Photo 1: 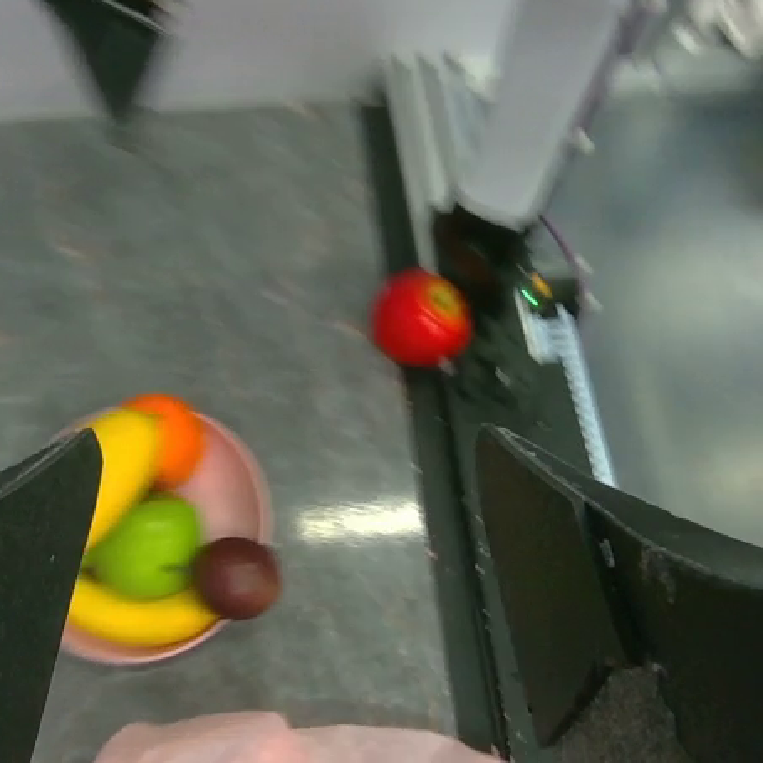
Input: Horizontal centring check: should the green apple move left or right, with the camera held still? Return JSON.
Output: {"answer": "right"}
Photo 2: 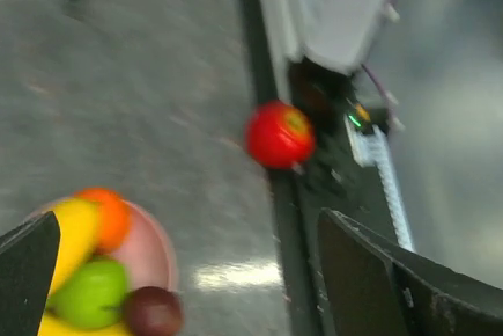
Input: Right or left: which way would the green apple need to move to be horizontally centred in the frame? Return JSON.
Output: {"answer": "right"}
